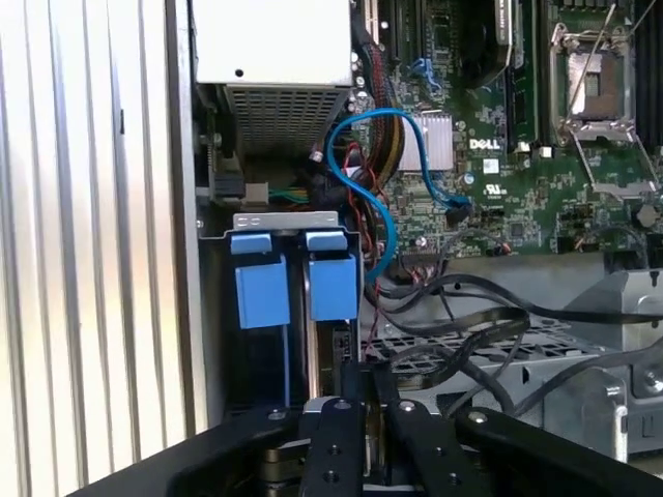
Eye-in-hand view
Need the farther of the surface at 191,163 and the surface at 30,384 from the camera. Return JSON. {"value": "surface at 30,384"}
Tell which is farther away: the disk at 332,288 or the surface at 637,406. Return JSON. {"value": "surface at 637,406"}
What's the depth of the surface at 578,116 in this frame, in centimetres? Return JSON. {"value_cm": 34.4}
How much distance separates the camera from the surface at 217,477, in centimetres? Return JSON. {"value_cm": 8.8}
Estimate the camera's range to the surface at 509,74. Use centimetres. Return JSON. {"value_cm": 32.9}
what depth is the surface at 551,57 at
Use centimetres. Return JSON. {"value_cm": 33.9}
How far is the disk at 332,288 from the surface at 551,57, in centimetres? Return JSON. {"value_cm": 30.3}
